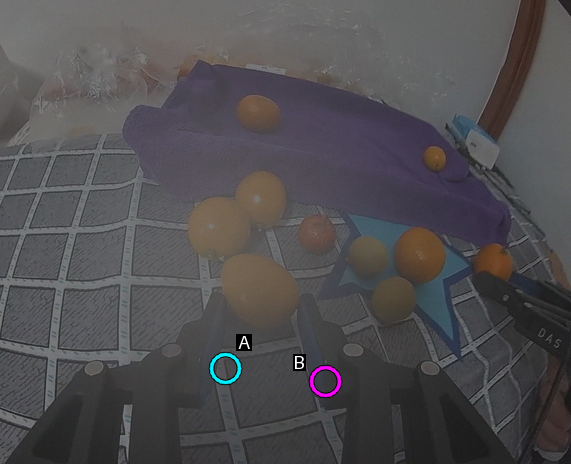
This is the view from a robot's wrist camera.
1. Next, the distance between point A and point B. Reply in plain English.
The segment joining point A and point B has a length of 5 cm.
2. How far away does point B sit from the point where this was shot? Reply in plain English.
Seen from the camera, point B lies at a depth of 7 cm.
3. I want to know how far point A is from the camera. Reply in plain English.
The camera is separated from point A by 10 cm.
